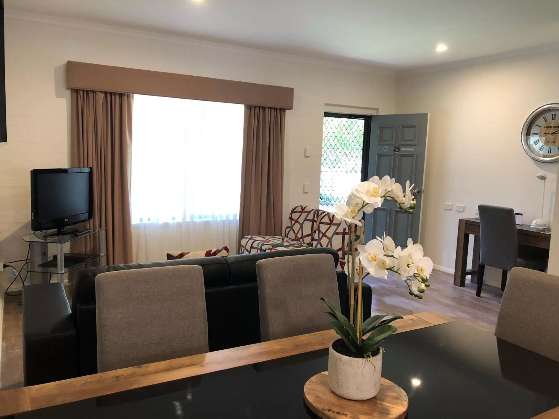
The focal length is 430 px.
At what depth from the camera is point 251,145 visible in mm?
5023

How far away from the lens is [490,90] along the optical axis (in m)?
4.90

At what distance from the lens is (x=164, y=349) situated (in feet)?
4.96

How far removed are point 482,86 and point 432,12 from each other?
189cm

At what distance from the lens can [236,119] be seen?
5012 mm

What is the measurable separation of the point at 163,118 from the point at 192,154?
0.49 m

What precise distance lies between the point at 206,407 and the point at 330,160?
198 inches

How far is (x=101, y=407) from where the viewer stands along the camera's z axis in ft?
3.58

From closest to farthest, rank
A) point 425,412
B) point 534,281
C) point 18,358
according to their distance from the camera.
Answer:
point 425,412 < point 534,281 < point 18,358

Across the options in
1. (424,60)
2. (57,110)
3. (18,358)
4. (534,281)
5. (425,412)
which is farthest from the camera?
(424,60)

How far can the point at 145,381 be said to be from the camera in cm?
123

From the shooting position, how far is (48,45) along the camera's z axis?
399 cm

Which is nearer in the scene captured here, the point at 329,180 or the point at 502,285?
the point at 502,285

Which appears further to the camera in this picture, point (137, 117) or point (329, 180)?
point (329, 180)

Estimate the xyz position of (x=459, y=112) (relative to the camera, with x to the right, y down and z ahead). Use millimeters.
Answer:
(2217, -1198, 5242)

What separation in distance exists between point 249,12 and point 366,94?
267cm

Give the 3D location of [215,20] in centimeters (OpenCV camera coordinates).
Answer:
(-59, -173, 389)

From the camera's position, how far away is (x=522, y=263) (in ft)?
13.5

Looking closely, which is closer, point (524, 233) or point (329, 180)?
point (524, 233)

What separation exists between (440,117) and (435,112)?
0.12 meters

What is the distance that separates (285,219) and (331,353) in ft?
14.1

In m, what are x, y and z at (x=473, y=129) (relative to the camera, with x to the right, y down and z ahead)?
(2.32, -0.96, 5.10)

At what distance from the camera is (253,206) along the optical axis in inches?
200
